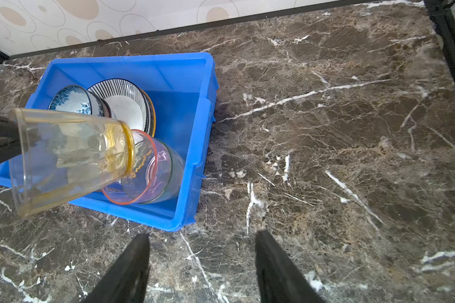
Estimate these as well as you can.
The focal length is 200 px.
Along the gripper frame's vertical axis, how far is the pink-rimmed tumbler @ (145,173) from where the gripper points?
Down by 55mm.
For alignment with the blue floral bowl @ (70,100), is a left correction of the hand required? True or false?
True.
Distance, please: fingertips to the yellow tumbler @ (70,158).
124mm.
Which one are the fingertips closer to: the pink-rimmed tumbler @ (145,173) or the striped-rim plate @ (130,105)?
The pink-rimmed tumbler.
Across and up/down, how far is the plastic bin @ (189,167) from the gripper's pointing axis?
Left by 14mm, then down by 71mm.
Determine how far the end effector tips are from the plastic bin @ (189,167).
164mm.
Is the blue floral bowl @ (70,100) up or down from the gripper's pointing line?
Down.
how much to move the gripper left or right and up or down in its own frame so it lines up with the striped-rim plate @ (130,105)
Left by 138mm, then down by 56mm.
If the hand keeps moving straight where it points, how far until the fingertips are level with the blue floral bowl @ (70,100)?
275mm.
